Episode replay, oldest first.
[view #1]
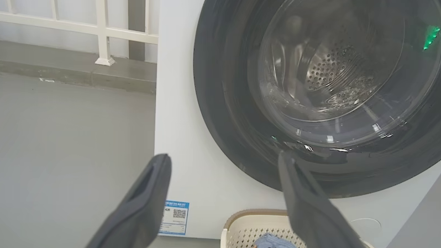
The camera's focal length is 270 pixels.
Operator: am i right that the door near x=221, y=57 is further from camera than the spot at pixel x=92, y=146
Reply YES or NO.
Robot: NO
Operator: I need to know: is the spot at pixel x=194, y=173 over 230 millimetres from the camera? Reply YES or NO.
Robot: YES
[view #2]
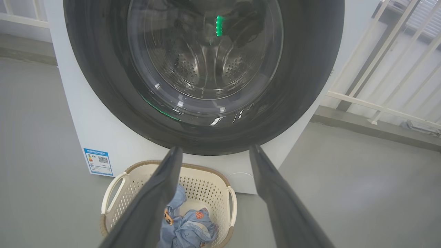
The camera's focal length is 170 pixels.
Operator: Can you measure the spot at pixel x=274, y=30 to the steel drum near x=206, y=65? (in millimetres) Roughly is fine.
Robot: around 160 millimetres
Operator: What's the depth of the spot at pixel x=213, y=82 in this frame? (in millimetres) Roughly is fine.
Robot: around 417 millimetres
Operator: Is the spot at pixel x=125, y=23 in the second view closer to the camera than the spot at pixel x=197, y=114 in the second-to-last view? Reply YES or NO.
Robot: YES
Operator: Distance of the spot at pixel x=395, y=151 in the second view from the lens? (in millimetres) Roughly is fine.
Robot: around 1188 millimetres
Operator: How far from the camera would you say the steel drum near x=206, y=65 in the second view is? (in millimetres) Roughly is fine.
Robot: around 396 millimetres
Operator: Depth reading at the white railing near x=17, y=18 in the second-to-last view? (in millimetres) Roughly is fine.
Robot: around 1107 millimetres
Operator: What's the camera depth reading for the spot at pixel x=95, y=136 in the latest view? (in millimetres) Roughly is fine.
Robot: around 439 millimetres
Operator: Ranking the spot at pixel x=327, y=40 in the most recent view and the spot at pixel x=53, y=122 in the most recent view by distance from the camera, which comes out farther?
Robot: the spot at pixel x=53, y=122 in the most recent view
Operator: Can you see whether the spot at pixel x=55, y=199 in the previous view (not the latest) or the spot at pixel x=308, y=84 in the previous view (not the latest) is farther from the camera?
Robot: the spot at pixel x=55, y=199 in the previous view (not the latest)
